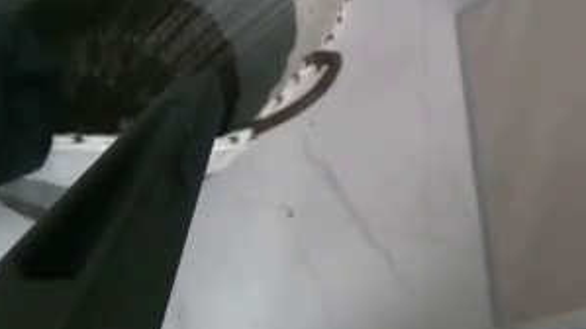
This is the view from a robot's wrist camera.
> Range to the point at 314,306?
roughly 1.11 meters
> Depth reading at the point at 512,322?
roughly 1.24 meters
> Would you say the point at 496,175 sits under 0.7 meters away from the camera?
nope
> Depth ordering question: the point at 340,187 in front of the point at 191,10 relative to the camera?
nope
